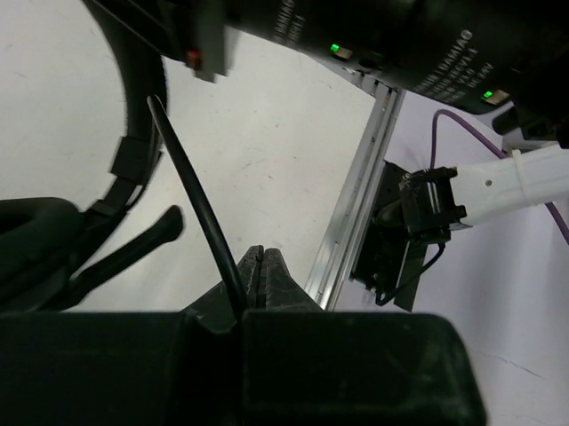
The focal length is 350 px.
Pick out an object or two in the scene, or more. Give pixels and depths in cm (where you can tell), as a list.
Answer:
- thin black cord (191, 191)
- metal rail (356, 213): 52.1 cm

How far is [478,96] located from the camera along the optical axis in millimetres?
126

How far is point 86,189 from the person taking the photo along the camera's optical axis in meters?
0.408

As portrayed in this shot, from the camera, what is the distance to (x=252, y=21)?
0.387 feet

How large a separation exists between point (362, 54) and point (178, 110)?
15.56 inches

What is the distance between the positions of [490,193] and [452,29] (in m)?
0.298

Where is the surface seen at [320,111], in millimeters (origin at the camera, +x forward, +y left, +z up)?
(547, -67, 165)

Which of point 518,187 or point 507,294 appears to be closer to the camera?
point 518,187

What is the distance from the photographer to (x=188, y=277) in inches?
16.54

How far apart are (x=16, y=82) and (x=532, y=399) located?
0.856 metres

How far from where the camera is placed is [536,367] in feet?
1.857

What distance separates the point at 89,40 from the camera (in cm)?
45.5

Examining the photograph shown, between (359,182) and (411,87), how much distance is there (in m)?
0.417

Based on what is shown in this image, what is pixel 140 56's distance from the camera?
178 mm

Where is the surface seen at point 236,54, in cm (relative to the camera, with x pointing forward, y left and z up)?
(52.4, 6.3, 24.4)

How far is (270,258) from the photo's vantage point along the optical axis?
126mm

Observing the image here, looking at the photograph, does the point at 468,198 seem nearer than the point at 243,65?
Yes

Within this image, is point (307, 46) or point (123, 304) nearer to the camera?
point (307, 46)
